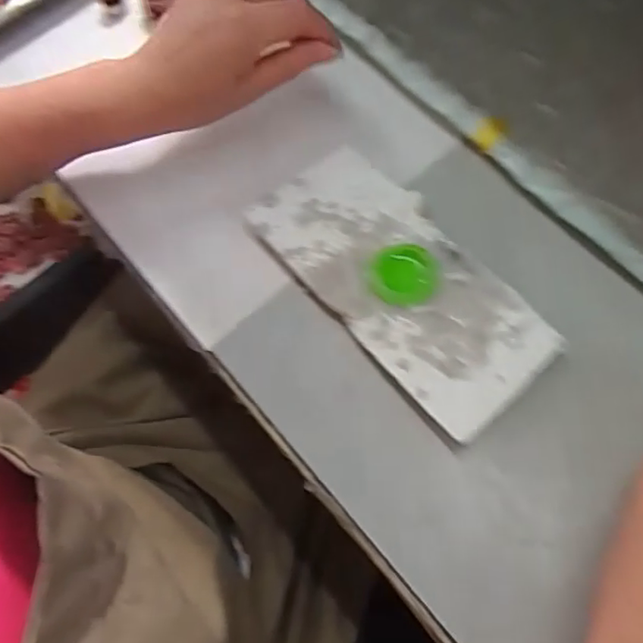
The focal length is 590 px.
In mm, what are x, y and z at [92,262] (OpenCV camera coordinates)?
(-246, -63, 628)

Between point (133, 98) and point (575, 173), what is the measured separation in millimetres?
277

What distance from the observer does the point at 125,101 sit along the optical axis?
362mm

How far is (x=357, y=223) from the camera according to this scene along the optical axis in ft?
1.204

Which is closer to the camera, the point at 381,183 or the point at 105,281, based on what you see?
the point at 381,183

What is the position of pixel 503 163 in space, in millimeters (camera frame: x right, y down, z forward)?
(115, -100, 371)

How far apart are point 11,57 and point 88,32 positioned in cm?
7.0

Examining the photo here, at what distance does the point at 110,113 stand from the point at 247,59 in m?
0.092

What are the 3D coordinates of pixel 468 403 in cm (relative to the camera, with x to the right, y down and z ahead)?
(7.9, 4.4, 31.5)

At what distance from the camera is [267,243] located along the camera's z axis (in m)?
0.374

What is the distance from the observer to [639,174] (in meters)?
0.355

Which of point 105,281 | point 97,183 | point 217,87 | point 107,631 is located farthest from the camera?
point 105,281

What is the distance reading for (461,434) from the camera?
0.310 m

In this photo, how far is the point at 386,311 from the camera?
34.2cm

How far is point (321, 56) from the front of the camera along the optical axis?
14.71 inches

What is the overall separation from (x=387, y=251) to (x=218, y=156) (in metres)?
0.147

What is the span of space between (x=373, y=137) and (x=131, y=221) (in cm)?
17.9

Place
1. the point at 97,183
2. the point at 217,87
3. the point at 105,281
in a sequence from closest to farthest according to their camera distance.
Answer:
the point at 217,87
the point at 97,183
the point at 105,281

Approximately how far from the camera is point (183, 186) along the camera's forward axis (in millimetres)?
407

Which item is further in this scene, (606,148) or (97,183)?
(97,183)

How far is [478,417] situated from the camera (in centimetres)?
31.1

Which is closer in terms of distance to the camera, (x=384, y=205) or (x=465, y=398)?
(x=465, y=398)

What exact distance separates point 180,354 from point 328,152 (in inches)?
11.55
